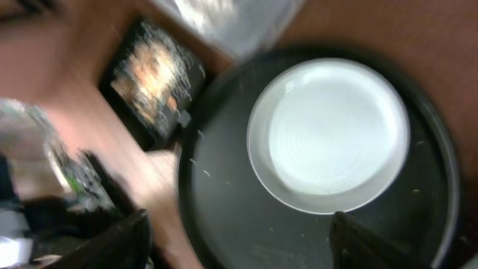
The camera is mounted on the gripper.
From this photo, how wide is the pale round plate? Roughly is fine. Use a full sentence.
The pale round plate measures 0.19 m across.
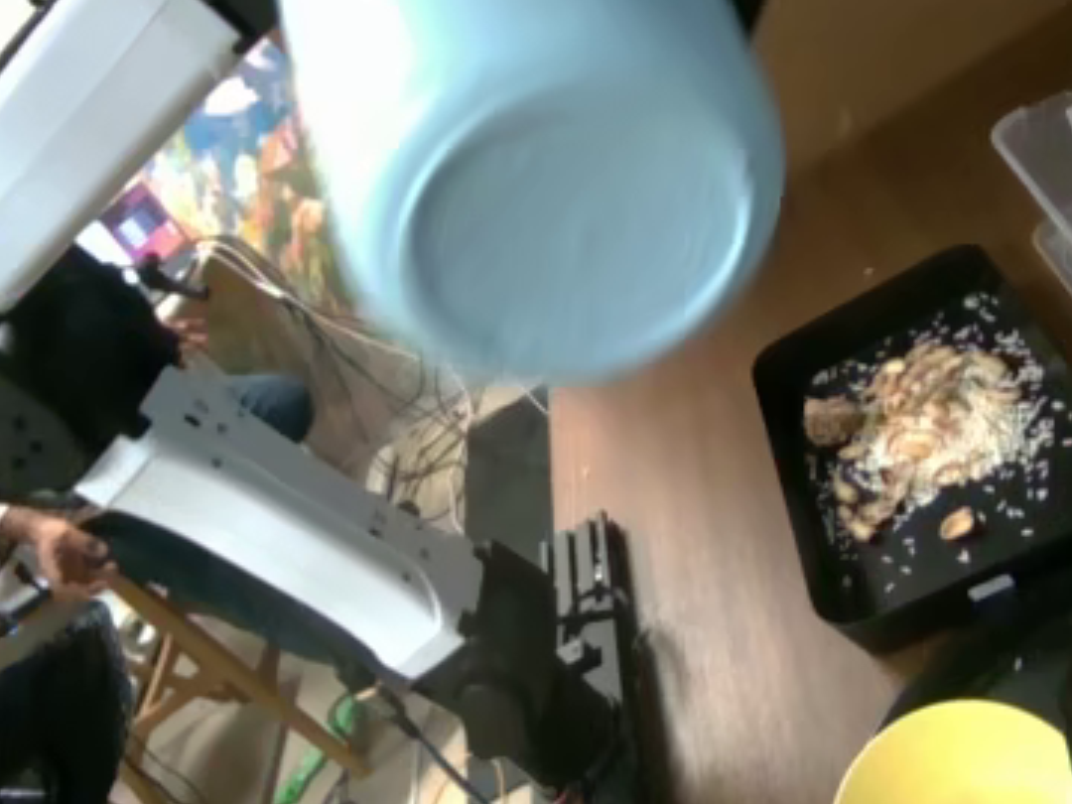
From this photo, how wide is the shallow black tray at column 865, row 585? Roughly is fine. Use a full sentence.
The shallow black tray at column 865, row 585 measures 0.20 m across.
